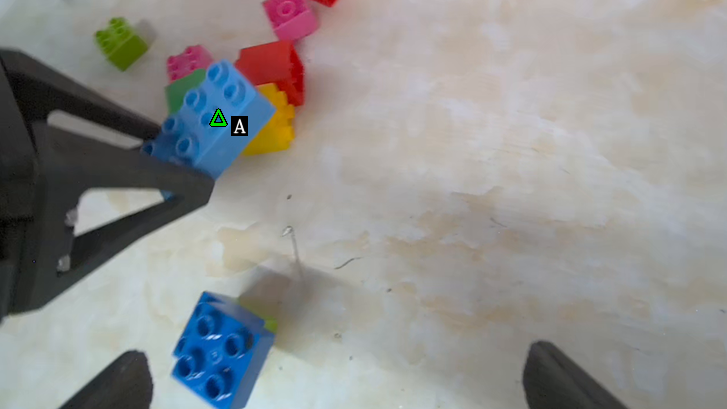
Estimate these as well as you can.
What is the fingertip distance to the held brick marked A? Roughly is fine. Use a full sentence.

The gap from the gripper tips to the held brick marked A is around 12 cm.

